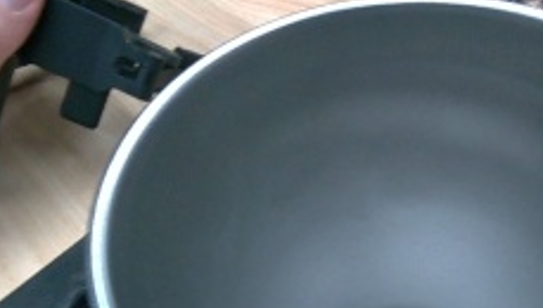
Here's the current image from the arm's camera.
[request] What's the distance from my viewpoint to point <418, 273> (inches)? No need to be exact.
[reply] About 4 in from the camera.
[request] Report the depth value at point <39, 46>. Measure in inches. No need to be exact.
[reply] It's roughly 9 in from the lens.
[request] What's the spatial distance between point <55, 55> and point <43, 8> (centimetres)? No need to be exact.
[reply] That's roughly 2 cm.
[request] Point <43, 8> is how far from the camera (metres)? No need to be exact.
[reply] Approximately 0.23 m.
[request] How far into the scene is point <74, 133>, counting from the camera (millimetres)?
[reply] Roughly 304 mm.
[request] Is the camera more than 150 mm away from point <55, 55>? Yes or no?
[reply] yes
